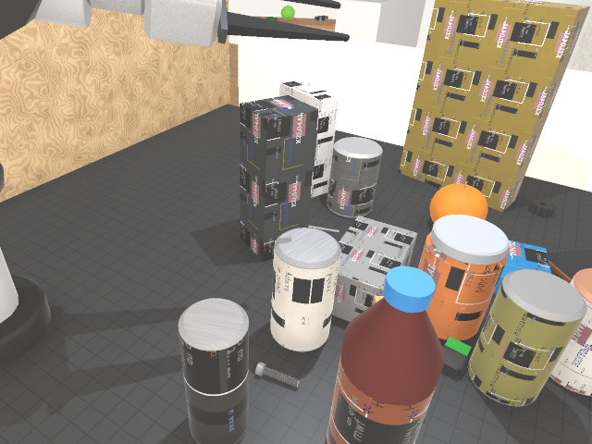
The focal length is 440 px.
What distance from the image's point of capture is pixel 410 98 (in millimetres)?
997

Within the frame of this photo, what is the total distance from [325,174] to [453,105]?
23.5 centimetres

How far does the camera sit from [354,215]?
0.71 metres

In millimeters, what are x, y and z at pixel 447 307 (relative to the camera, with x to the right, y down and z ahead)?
(159, 90, 480)

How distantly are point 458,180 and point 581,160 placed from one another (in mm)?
294

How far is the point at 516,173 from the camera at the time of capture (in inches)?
28.36

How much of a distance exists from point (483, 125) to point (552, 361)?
426 millimetres

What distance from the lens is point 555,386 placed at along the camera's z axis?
46.9 cm

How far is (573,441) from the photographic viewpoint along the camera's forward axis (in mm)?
419

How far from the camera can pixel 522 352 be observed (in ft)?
1.33

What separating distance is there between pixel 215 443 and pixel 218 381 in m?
0.08

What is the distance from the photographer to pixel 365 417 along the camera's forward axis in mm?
315

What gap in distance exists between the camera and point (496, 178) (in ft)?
2.44

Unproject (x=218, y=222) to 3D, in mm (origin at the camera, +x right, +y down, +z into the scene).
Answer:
(-120, 1, 679)

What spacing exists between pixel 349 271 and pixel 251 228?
169mm

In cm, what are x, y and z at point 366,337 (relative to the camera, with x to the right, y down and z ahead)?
(4.7, 7.7, 30.0)

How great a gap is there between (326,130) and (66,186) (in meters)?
0.45

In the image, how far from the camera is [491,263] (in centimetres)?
44.9
